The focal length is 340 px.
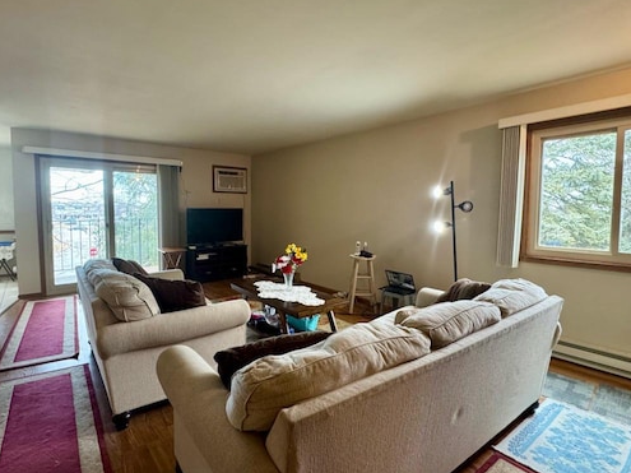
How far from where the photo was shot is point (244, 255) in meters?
6.16

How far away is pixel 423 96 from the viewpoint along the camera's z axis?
3209mm

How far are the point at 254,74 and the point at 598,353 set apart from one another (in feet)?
11.7

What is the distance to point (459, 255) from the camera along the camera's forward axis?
146 inches

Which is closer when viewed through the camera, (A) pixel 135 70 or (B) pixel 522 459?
(B) pixel 522 459

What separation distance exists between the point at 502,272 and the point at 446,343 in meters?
2.41

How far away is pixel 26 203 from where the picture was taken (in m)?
4.33

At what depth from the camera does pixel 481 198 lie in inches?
139

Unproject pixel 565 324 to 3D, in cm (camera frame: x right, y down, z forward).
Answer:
(217, 77, 311)

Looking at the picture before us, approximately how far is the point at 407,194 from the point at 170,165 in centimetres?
385

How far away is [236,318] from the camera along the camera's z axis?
88.0 inches

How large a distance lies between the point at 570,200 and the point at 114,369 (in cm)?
376

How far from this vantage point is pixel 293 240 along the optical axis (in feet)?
19.1

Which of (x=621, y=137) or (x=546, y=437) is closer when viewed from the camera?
(x=546, y=437)

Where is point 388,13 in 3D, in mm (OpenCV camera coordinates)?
(387, -1216, 1841)

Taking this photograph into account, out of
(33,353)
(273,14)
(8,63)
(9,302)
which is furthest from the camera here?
(9,302)

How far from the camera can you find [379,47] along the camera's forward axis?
7.35 feet

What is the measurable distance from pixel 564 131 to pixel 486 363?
253 cm

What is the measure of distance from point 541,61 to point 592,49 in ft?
0.91

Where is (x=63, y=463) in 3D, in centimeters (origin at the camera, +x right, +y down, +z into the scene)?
(-126, 113, 161)

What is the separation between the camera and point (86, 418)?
6.43ft

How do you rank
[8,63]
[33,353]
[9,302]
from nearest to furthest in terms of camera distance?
[8,63]
[33,353]
[9,302]

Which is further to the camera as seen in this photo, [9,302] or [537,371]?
[9,302]
